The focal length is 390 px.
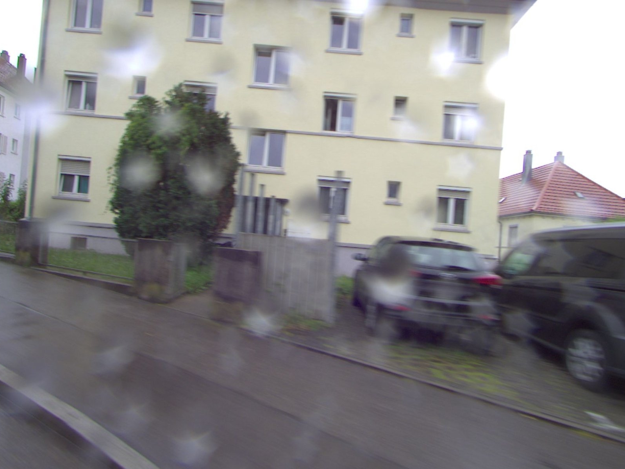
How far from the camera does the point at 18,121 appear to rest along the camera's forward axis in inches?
1217

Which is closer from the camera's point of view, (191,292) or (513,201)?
(191,292)

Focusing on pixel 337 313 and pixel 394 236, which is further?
pixel 394 236

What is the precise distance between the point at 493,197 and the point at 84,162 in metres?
14.1

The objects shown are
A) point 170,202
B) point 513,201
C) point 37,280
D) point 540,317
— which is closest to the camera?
point 540,317

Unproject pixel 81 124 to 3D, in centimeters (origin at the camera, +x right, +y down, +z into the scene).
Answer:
(-788, -361, 1334)

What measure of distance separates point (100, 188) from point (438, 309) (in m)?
12.4

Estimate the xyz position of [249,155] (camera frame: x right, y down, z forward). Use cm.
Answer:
(-219, -261, 1343)

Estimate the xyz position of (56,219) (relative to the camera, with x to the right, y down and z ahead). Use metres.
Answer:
(-8.72, -0.48, 13.25)

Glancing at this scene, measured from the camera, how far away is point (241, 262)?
5.38 metres

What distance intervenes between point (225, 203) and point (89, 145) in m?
6.59

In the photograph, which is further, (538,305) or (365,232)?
(365,232)

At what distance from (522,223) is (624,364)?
85.5ft

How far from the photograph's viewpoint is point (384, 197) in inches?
516

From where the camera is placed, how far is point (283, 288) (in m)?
5.81

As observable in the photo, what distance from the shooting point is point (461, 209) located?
13.5 metres

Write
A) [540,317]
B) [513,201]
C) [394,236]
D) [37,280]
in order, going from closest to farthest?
1. [540,317]
2. [37,280]
3. [394,236]
4. [513,201]

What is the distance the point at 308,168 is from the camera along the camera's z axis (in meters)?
13.1

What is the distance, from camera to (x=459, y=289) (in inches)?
194

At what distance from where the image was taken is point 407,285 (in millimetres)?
4946

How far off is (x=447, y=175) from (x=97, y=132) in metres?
12.0

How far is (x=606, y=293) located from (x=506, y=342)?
2.19 metres

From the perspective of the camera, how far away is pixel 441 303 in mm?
4922
